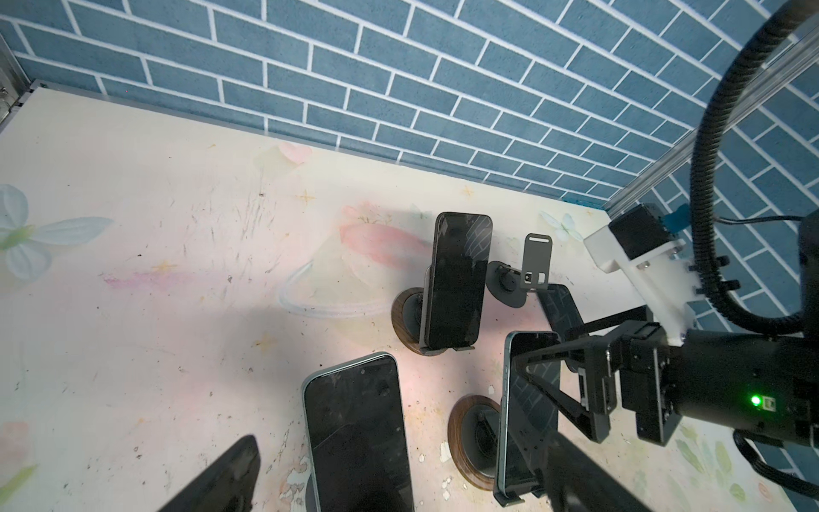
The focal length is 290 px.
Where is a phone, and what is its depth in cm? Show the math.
Position in the image: (351, 395)
Edges: (308, 442), (405, 430)
Apparent size = sqrt((405 - 308)^2 + (442 - 430)^2) = 98 px
True size ≈ 7.2 cm
Depth = focal length * true size / apparent size = 290 * 7.2 / 98 = 21.3 cm
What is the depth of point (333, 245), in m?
0.41
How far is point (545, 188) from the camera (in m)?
0.73
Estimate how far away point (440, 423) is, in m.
0.34
